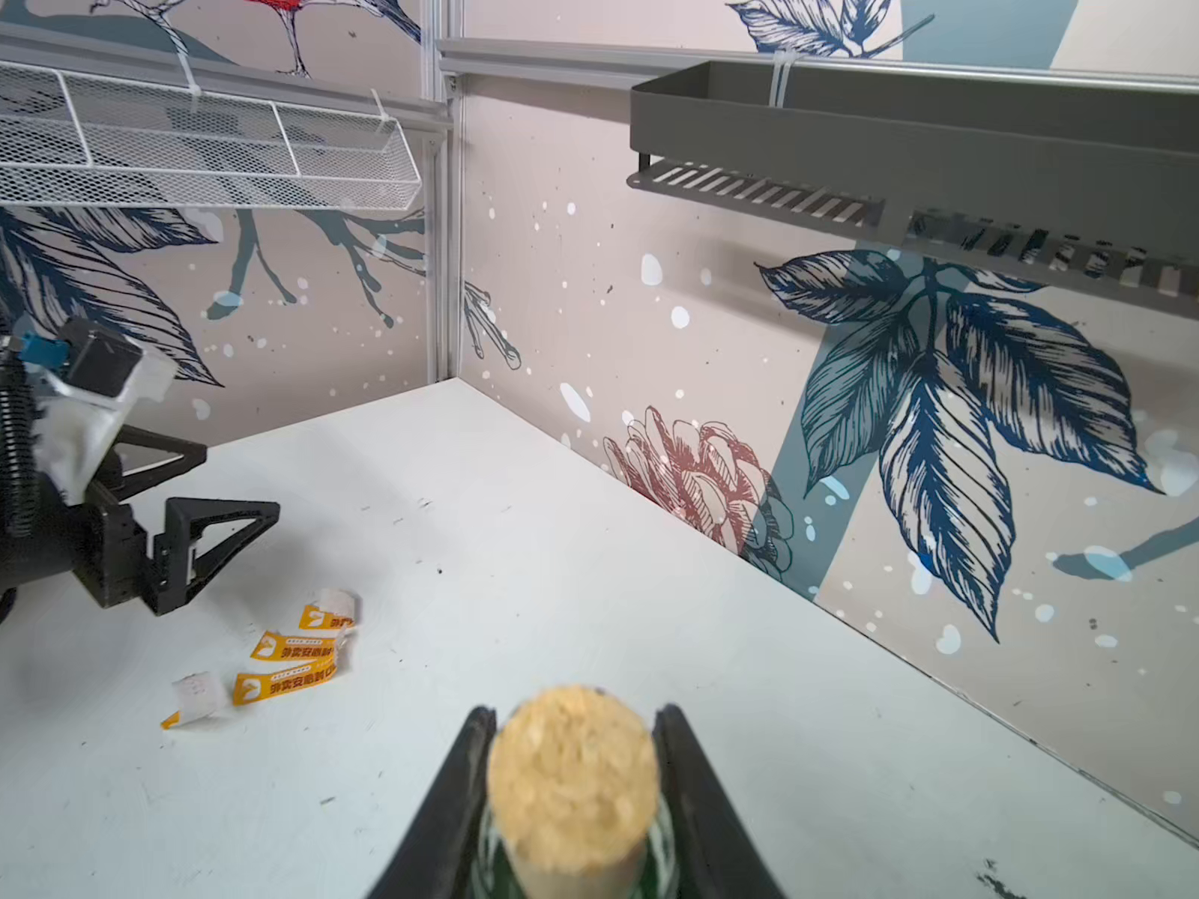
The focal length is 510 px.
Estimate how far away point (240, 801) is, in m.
0.309
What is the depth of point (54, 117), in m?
0.429
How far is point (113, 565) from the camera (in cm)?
29.5
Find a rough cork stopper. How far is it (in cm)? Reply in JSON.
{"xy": [572, 754], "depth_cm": 7.0}
